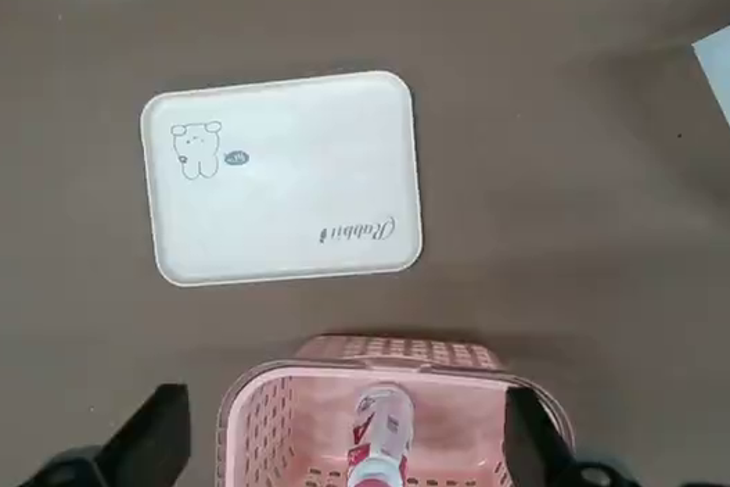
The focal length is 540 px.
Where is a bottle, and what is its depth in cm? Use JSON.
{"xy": [384, 412], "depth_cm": 53.3}
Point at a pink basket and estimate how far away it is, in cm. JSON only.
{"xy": [286, 414], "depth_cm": 59.4}
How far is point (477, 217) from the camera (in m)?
0.602
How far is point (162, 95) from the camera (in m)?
0.617
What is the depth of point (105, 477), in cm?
10.5
